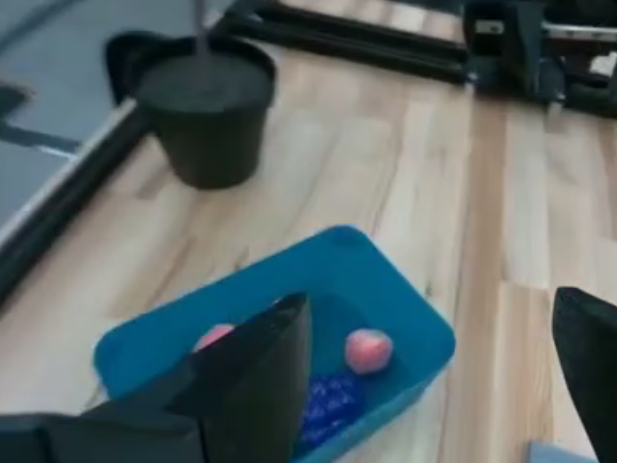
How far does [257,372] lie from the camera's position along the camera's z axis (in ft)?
0.25

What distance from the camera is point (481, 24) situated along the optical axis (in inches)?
16.71

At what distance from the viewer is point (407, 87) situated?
2.100 feet

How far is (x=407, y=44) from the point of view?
0.68 meters

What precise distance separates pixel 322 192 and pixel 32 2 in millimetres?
2576

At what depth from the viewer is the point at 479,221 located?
487 mm

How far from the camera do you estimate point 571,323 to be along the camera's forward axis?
91 mm

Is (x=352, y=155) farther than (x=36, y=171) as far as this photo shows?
No

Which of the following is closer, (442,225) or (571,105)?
(442,225)

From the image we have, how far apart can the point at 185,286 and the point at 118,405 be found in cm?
36.7

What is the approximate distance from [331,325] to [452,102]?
0.36 m

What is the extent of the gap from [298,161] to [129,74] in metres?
0.17

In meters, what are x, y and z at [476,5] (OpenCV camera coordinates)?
(0.141, -0.190, 0.416)

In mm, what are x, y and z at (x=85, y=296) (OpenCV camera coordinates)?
(-164, 48, 416)

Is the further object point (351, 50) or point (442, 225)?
point (351, 50)

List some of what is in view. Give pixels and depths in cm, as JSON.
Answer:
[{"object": "tupperware", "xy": [333, 288], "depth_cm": 41.3}]

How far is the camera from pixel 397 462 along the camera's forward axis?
33.6cm

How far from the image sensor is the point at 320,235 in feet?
1.22
